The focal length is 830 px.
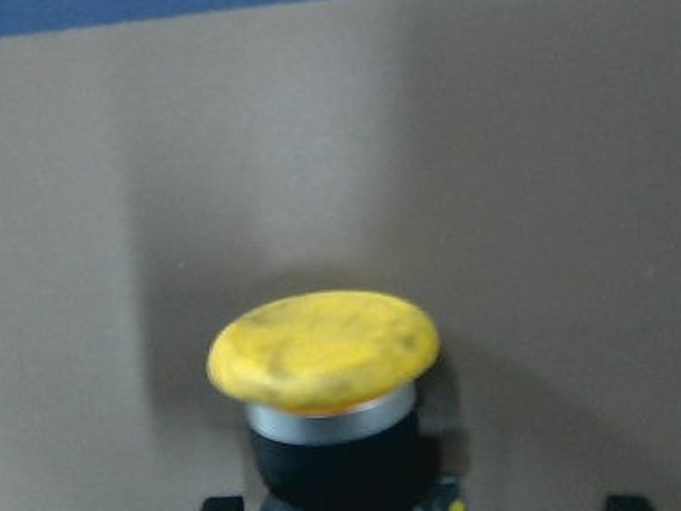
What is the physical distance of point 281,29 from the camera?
0.491 feet

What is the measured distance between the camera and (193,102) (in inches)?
6.09

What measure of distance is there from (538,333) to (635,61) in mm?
53

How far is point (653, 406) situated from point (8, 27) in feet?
0.465

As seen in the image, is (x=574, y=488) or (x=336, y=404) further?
(x=574, y=488)

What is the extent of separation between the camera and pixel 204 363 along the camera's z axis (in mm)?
166

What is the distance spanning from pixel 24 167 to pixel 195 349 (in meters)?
0.048

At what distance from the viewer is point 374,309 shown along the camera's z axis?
14.5 cm

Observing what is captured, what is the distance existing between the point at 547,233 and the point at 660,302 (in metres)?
0.025

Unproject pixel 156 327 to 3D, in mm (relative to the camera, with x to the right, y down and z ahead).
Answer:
(-36, 14, 166)

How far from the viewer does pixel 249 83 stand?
153 mm

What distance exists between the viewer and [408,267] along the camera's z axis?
15.7 centimetres

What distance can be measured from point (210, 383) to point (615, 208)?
0.086 meters

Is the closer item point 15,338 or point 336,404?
point 336,404

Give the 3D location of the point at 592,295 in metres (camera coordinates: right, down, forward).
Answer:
(0.047, 0.008, 0.154)

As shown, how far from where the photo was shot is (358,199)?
0.509 feet

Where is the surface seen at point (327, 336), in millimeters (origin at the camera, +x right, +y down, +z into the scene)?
(-2, 13, 137)

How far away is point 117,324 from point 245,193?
1.49 inches

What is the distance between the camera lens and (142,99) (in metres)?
0.156

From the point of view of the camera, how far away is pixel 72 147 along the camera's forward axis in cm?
16.0

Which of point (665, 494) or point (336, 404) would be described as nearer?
point (336, 404)
